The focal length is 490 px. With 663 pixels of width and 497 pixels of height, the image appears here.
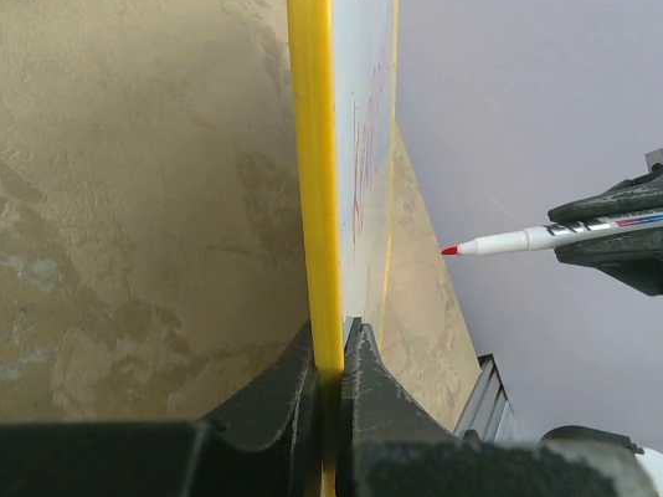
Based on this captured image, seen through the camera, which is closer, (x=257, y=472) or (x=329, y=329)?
(x=257, y=472)

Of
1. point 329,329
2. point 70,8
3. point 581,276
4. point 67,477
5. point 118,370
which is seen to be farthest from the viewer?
point 581,276

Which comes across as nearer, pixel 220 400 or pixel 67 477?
pixel 67 477

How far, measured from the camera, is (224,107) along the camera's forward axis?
0.323m

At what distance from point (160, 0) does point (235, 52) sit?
66mm

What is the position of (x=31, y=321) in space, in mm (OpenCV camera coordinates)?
(-108, 26, 180)

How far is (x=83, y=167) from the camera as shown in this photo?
21.9 cm

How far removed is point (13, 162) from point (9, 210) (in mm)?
20

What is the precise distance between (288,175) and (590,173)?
42.9 cm

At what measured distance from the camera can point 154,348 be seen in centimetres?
22.0

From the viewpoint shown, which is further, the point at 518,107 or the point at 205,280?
the point at 518,107

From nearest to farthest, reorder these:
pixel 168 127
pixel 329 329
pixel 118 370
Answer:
pixel 329 329, pixel 118 370, pixel 168 127

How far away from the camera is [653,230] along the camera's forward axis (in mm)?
182

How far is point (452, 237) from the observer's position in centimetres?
68.6

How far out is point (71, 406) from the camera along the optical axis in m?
0.182

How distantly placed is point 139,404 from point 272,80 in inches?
10.79

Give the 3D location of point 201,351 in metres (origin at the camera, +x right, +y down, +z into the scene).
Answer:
(-0.064, 0.051, 0.243)

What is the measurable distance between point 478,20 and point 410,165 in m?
0.210

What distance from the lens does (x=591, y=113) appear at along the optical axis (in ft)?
1.919

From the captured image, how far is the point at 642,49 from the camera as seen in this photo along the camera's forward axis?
552 mm

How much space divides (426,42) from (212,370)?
0.573 meters

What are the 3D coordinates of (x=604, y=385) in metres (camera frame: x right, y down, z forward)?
(0.372, 0.187, 0.630)

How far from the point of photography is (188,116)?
28.9 cm
